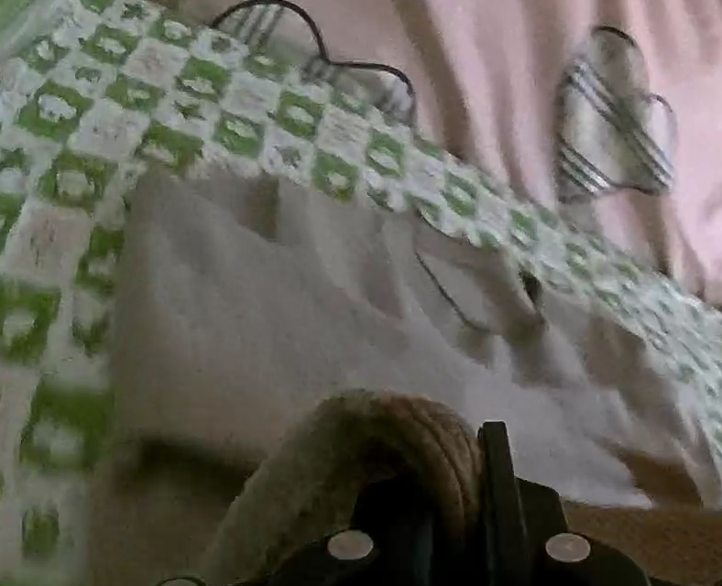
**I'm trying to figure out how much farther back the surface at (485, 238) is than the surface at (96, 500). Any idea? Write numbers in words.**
Thirty centimetres.

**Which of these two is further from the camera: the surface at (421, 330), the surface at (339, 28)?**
The surface at (339, 28).

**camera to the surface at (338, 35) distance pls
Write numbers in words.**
Forty-seven centimetres.

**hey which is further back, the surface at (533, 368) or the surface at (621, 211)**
The surface at (621, 211).

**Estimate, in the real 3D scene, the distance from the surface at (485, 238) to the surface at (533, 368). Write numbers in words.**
Fourteen centimetres.

